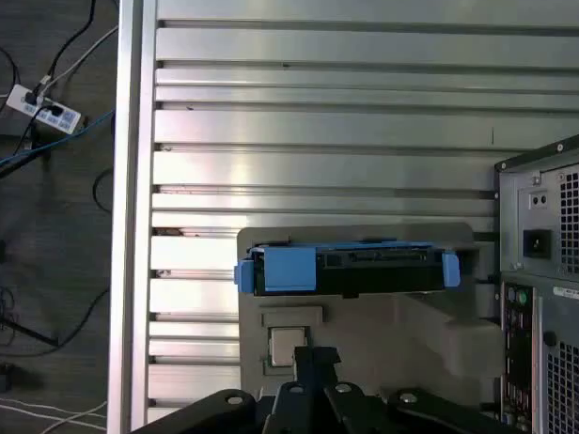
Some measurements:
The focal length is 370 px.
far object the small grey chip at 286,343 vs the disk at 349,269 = the small grey chip
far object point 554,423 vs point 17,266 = point 17,266
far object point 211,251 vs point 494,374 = point 211,251
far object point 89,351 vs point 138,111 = point 89,351
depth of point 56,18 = 121.7cm
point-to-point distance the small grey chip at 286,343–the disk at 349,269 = 16.2cm
